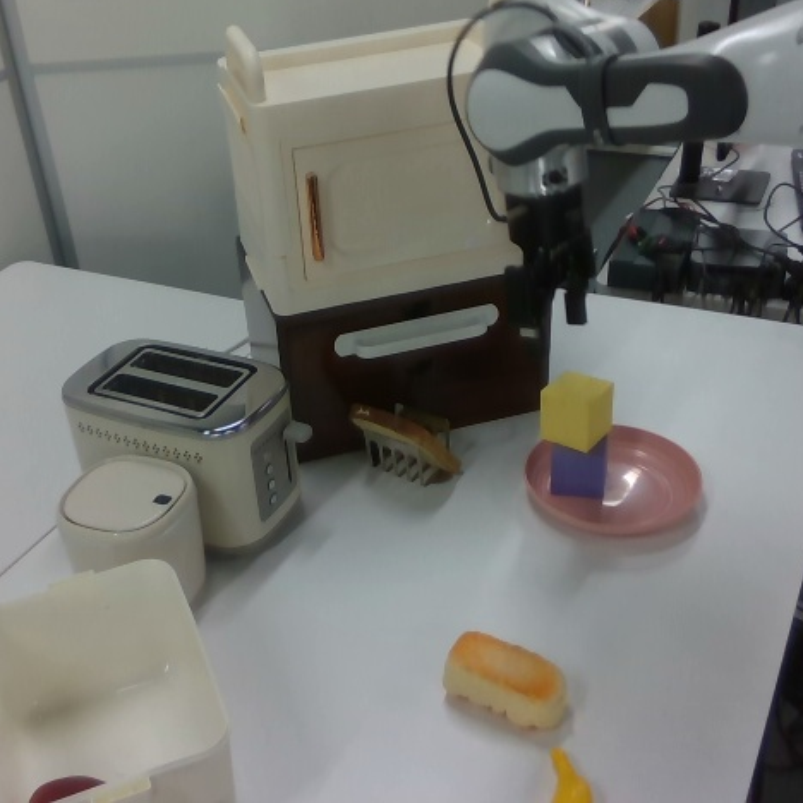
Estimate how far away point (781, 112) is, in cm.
71.1
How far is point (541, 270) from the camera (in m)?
1.024
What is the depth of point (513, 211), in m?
1.023
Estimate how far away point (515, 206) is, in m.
1.017
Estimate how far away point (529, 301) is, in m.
1.009
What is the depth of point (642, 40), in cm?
88.1
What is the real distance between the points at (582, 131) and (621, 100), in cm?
4.5
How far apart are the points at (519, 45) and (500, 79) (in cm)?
3.2
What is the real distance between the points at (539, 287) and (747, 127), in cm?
33.7
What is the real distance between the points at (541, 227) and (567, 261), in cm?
6.5
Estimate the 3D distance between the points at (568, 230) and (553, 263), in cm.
4.0
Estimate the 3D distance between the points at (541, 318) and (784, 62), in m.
0.375
